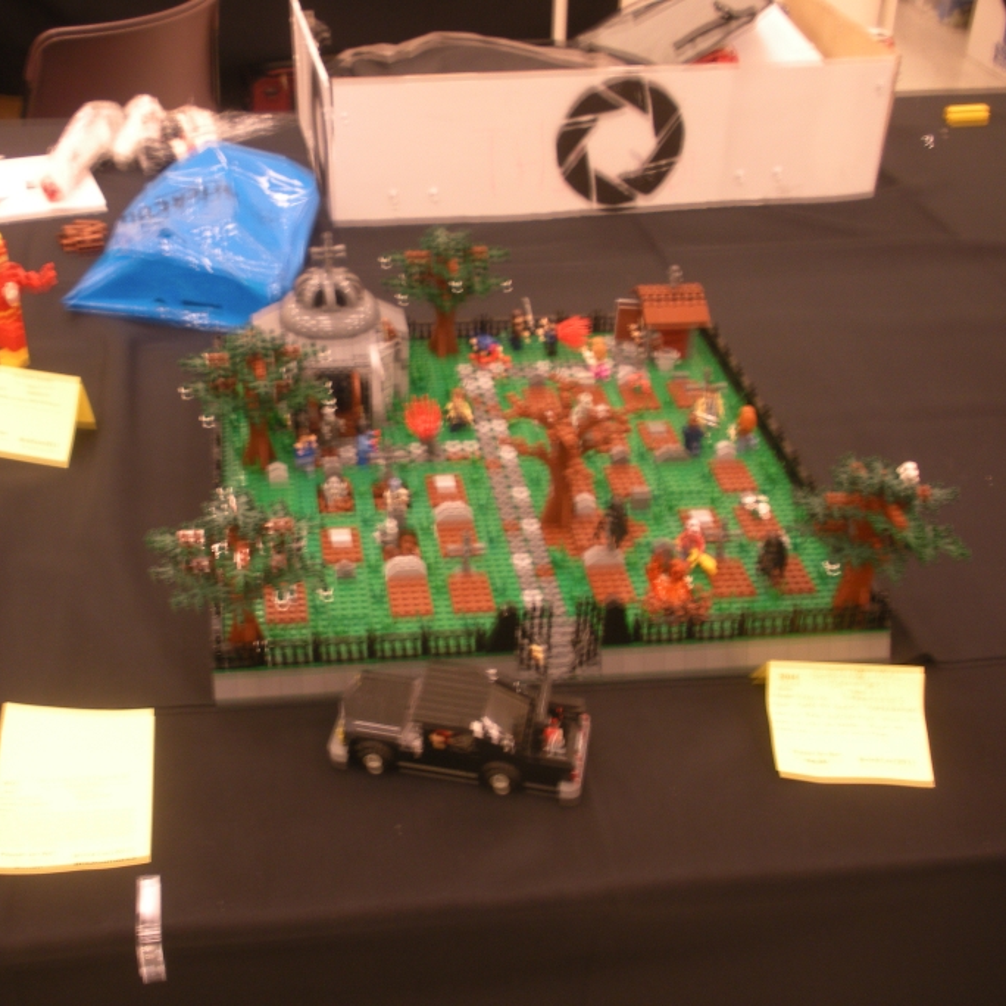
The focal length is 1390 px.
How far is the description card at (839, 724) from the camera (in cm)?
99.0
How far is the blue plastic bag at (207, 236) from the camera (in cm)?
166.8
